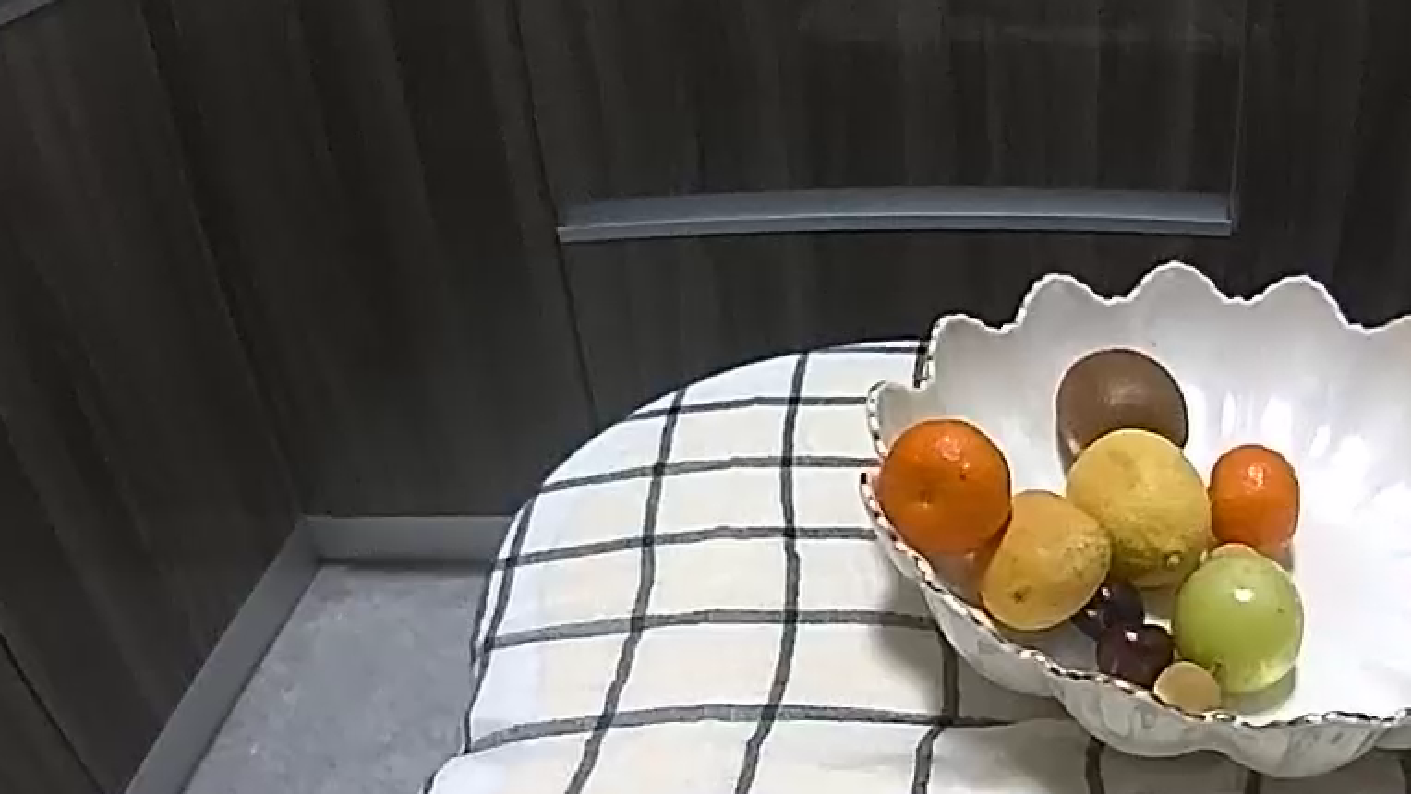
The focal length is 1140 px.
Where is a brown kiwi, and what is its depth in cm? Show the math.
Position in the image: (1120, 403)
Edges: (1055, 412), (1181, 392)
Size in the image = √((1181 - 1055)² + (412 - 392)²) = 128 px
Actual size ≈ 5.5 cm
Distance = focal length × actual size / size in the image = 1140 × 5.5 / 128 = 49.0 cm
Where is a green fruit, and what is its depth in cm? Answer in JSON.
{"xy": [1240, 619], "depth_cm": 36.6}
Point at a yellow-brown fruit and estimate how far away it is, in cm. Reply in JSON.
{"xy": [1046, 564], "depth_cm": 37.5}
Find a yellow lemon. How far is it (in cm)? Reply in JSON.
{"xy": [1138, 508], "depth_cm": 40.2}
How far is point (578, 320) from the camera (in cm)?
103.2
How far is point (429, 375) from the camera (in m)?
1.092
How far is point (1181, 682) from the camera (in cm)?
36.7
